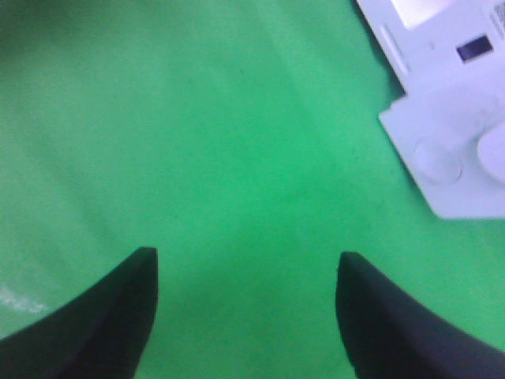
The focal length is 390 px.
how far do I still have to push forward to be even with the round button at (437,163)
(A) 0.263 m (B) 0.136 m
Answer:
(B) 0.136 m
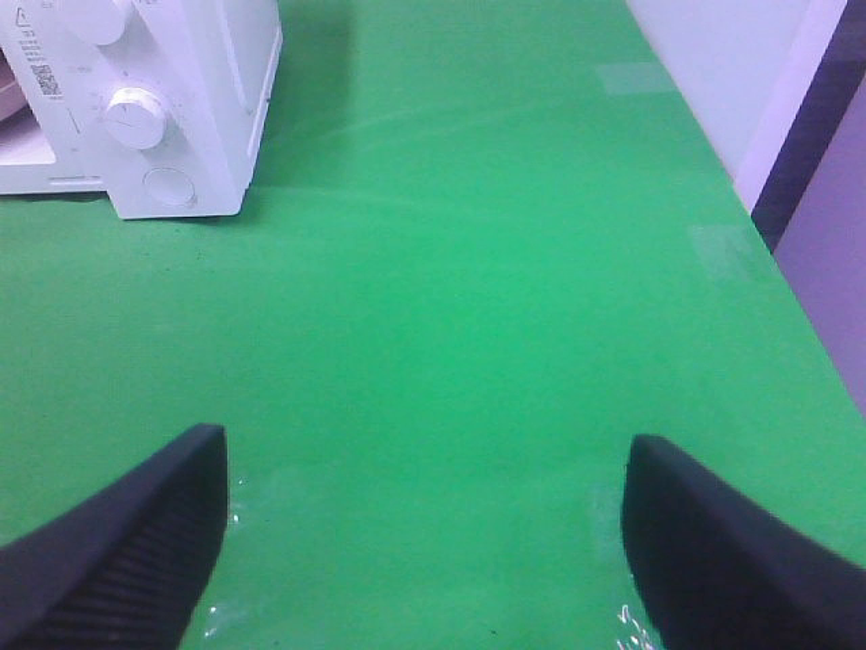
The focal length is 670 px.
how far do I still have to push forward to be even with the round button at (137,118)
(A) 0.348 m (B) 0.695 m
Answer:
(A) 0.348 m
